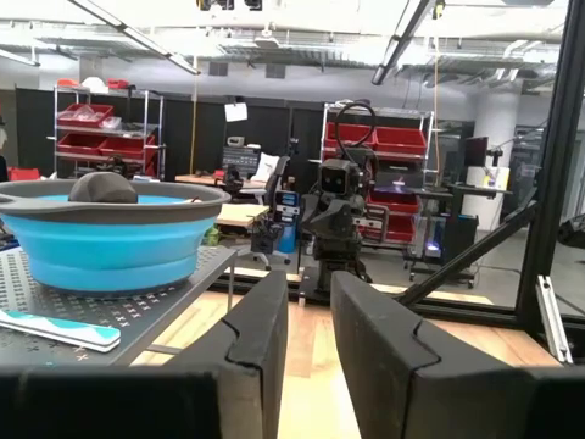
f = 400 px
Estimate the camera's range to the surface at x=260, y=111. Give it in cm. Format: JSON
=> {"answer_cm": 482.4}
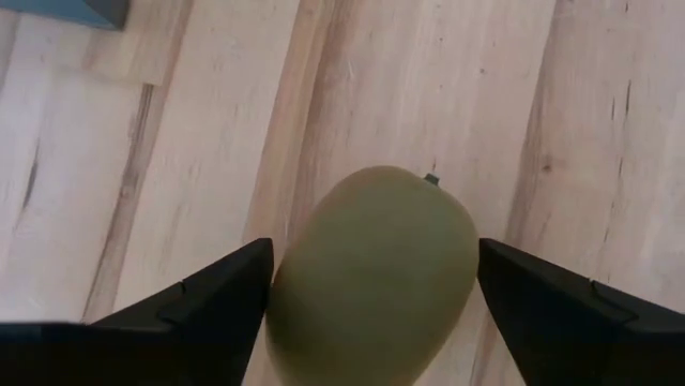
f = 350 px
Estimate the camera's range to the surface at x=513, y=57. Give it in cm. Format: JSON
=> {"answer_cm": 12.1}
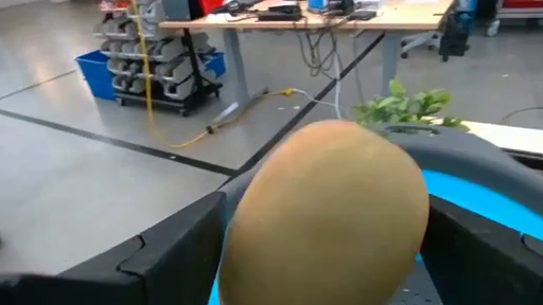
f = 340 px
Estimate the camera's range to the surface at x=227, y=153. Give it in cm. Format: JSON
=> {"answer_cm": 232.3}
